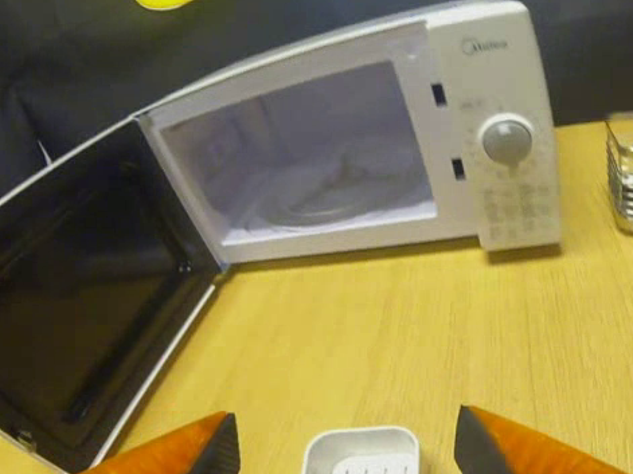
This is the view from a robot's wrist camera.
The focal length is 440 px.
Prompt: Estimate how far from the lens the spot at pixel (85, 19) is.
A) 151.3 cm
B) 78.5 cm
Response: B

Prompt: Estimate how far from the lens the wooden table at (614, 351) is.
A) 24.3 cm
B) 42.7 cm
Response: A

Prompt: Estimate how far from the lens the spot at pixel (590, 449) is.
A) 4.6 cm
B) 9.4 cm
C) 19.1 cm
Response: C

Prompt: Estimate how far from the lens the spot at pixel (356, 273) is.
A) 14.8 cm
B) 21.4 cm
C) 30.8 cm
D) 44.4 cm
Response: D

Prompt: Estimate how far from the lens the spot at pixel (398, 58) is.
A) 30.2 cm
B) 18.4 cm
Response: A

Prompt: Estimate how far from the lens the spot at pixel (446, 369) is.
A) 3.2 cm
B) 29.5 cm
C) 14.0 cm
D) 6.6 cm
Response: B

